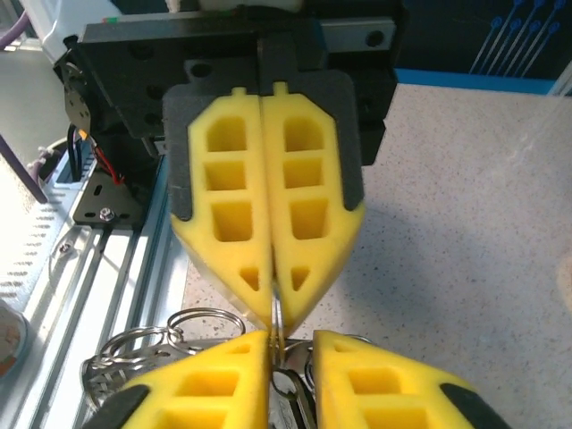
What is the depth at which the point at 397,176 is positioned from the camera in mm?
461

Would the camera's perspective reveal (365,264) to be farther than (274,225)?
Yes

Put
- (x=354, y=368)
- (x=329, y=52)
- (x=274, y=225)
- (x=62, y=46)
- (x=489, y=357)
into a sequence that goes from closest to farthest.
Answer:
(x=354, y=368)
(x=274, y=225)
(x=329, y=52)
(x=62, y=46)
(x=489, y=357)

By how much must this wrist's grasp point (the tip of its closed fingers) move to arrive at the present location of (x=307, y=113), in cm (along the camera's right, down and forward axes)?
(0.4, -6.4, 0.4)

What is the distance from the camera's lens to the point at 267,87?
0.099m

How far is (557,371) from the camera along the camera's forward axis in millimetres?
314

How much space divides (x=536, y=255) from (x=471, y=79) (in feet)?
1.432

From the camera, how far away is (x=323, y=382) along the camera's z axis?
0.070 meters

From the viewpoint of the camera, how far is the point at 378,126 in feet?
0.478

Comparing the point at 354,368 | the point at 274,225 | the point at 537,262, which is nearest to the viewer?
the point at 354,368

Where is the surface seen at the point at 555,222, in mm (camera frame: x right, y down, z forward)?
(337, 6, 436)

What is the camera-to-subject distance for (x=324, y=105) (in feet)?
0.323

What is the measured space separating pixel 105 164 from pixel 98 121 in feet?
0.221

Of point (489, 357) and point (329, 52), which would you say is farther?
point (489, 357)

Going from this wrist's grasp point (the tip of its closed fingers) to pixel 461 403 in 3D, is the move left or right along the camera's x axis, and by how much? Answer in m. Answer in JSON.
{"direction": "right", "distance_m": 0.028}

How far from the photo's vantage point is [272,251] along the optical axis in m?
0.091

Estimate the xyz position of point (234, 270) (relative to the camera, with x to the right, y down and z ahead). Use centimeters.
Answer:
(-1.3, 1.3, 8.8)

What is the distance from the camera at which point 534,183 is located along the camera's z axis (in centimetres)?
48.0

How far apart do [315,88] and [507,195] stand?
458 mm

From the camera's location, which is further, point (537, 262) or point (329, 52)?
point (537, 262)

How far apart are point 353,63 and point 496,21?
2.181 ft

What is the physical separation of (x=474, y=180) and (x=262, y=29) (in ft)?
1.467

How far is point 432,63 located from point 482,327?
0.533 meters

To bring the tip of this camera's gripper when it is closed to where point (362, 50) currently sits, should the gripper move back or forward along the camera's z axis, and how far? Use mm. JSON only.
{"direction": "forward", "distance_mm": 29}

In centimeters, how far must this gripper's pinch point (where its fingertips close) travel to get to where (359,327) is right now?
24.8

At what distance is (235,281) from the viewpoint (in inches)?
3.45

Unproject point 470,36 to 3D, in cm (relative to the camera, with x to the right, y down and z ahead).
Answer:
(33.4, -33.2, 63.1)
